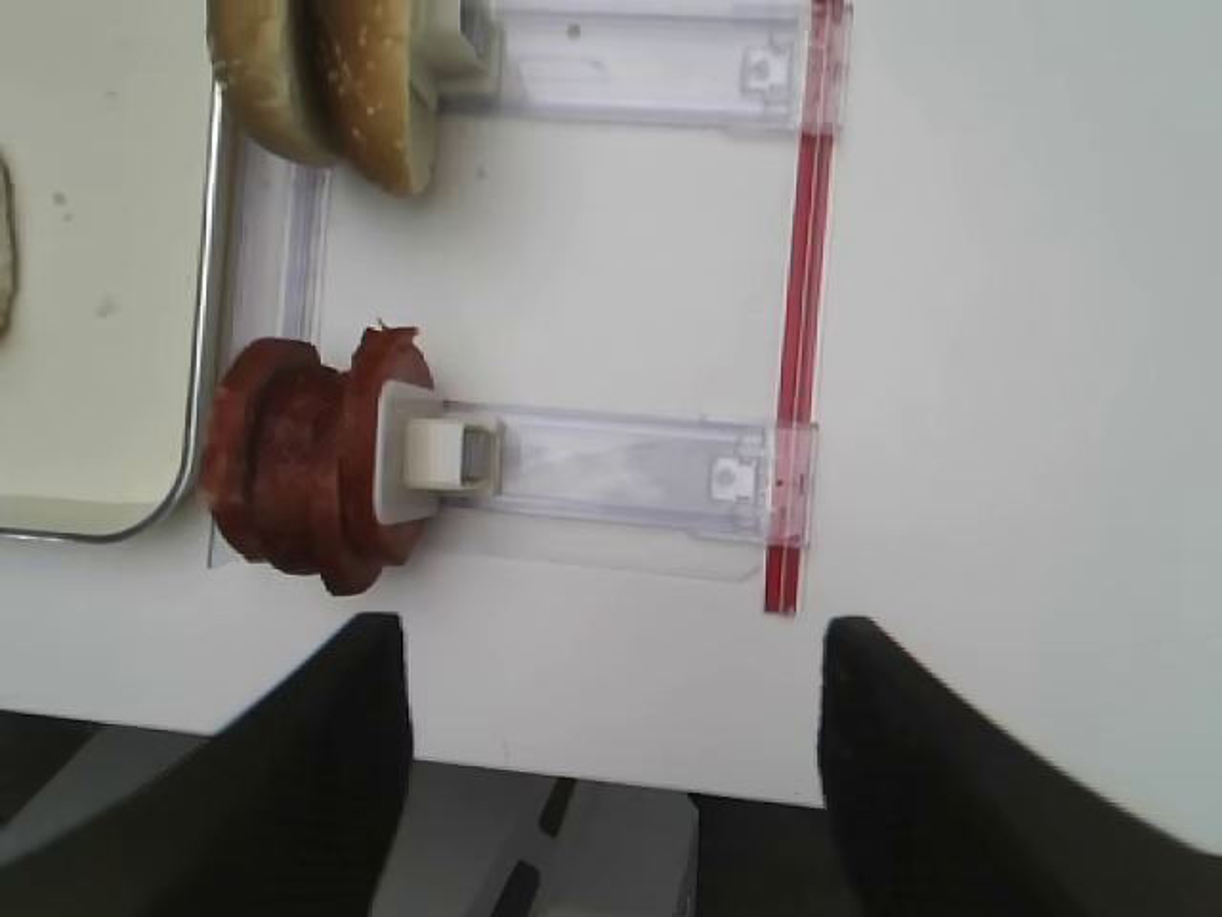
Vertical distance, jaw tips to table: 176 millimetres
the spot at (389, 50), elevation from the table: 77 millimetres
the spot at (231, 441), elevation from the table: 60 millimetres
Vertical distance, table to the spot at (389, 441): 54 millimetres
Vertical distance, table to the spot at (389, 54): 77 millimetres
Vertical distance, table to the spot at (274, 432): 53 millimetres
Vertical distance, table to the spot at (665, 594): 0 millimetres
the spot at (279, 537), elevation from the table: 51 millimetres
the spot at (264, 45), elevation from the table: 83 millimetres
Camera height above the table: 296 millimetres
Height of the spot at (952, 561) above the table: 0 millimetres
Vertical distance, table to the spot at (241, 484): 58 millimetres
